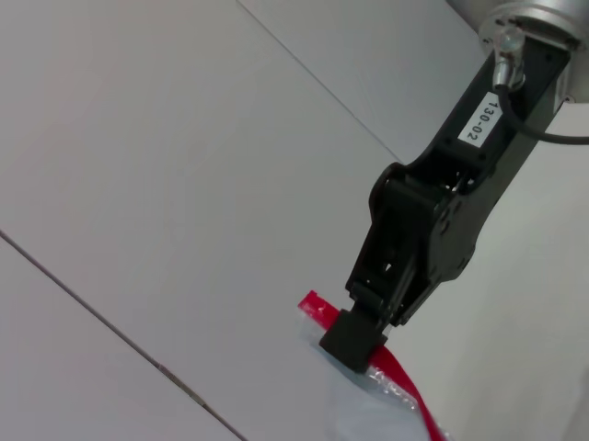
- Where along the depth axis is point (x=341, y=316), counting from the camera? In m, please. Roughly is fine. Return JSON.
- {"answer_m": 0.23}
- I'd like the distance from the camera to point (x=167, y=177). In m, please. Roughly is fine. Return JSON.
- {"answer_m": 0.48}
- Report the depth value at point (x=375, y=234). In m, please. Roughly is fine. Return JSON.
- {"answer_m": 0.21}
- What depth does the camera see point (x=51, y=85) at? In m, please. Roughly is fine. Return JSON.
- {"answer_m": 0.46}
- From the camera, how far is point (x=138, y=333)? In m, please. Roughly is fine. Return JSON.
- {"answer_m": 0.41}
- camera to point (x=45, y=360) distance pls
In m, please. Roughly is fine. Return JSON.
- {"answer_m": 0.38}
- What's the distance from my viewpoint to point (x=57, y=299)? In m, please. Roughly is fine. Return JSON.
- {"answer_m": 0.39}
